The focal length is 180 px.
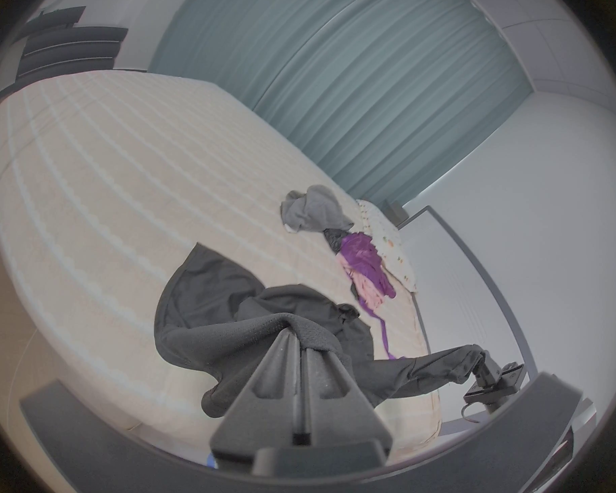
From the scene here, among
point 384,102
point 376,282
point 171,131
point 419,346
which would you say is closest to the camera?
point 171,131

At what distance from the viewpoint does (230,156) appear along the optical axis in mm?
503

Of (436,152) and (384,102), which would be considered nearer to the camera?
(384,102)

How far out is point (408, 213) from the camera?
4.945 feet

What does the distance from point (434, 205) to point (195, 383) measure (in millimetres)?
1732

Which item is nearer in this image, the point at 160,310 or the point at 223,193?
the point at 160,310

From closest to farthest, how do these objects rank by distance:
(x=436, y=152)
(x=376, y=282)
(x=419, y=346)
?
(x=376, y=282), (x=419, y=346), (x=436, y=152)

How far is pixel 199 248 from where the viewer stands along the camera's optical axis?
0.274 metres

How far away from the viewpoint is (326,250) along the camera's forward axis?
1.920ft

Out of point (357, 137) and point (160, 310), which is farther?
point (357, 137)

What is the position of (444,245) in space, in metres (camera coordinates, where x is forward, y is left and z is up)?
(0.973, -0.891, 0.001)

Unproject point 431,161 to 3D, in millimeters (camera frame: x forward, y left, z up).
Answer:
(1356, -1186, 795)

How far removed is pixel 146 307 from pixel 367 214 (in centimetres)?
123.3

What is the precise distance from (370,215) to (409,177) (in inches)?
31.62

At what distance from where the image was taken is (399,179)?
5.038 ft

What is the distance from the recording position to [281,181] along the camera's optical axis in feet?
2.129

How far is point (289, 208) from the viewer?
0.491 meters

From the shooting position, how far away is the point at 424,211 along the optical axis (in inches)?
50.98

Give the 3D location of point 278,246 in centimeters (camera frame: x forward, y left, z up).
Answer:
(43.1, 7.3, 0.1)

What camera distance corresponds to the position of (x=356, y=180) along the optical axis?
1.603m

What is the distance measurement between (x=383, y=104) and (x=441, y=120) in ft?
1.823

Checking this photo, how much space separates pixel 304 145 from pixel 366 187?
723 millimetres

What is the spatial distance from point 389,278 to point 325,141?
4.115ft
